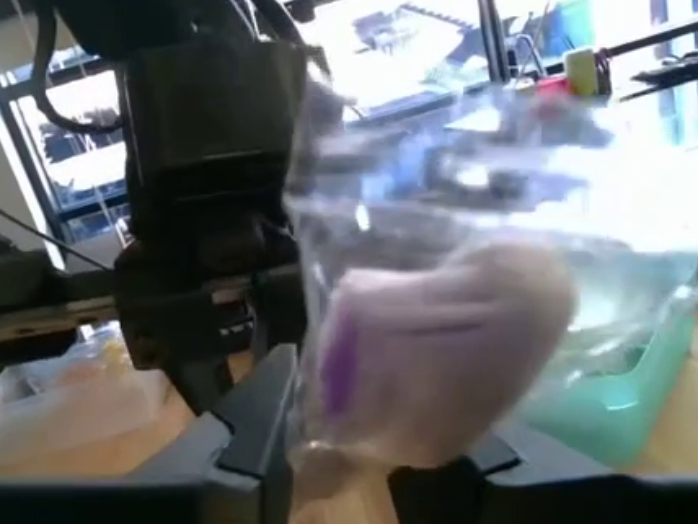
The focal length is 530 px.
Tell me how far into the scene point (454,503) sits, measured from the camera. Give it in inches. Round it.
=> 3
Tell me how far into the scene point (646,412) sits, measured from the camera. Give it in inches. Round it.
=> 13
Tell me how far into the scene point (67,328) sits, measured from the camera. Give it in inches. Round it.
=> 7
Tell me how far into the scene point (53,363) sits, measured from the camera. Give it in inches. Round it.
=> 23
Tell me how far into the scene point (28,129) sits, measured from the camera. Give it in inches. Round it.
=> 125
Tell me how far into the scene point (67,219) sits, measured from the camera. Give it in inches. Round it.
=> 132
